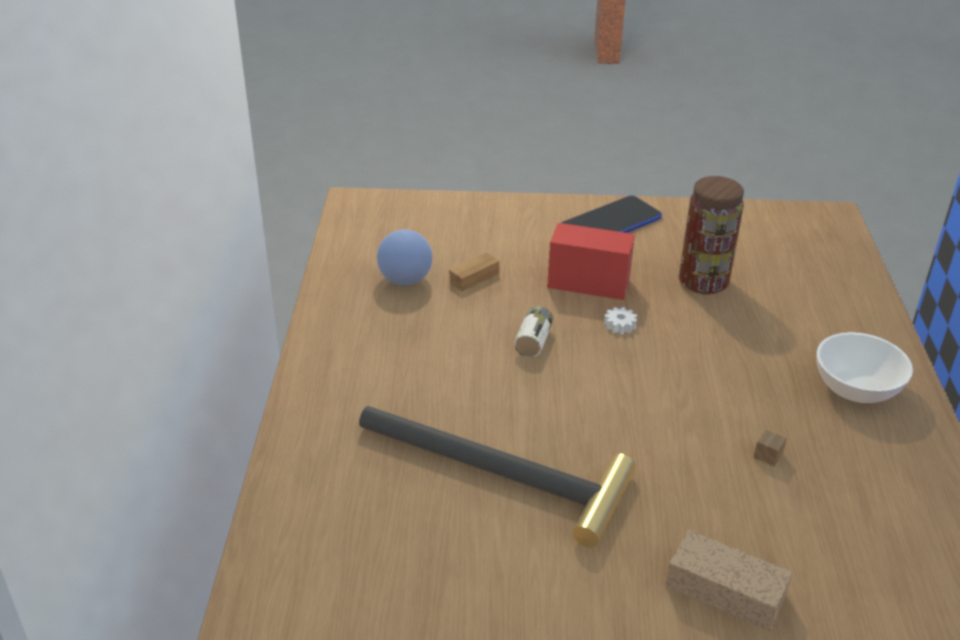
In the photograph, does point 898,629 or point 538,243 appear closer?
point 898,629

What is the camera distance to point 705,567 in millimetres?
984

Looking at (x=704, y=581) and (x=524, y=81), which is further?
(x=524, y=81)

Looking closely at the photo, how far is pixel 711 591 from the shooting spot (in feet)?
3.214

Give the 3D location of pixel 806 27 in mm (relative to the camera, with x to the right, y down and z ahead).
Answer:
(1264, -1132, 4179)

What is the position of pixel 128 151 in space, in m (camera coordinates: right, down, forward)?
(-0.343, -0.164, 1.054)

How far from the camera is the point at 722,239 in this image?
1.327 meters

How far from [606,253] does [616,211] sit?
0.684ft

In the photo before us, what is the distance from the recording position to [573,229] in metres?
1.372

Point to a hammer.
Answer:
(517, 469)

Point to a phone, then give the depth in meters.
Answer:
(618, 216), 1.518 meters

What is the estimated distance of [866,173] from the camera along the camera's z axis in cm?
326.1

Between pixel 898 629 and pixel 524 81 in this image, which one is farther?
pixel 524 81

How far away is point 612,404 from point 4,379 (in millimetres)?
649

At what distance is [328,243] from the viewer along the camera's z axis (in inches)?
57.82

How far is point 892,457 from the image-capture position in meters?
1.149

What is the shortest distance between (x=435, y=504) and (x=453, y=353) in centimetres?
24.3

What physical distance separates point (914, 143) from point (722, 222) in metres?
2.410

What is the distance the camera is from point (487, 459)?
1.108 m
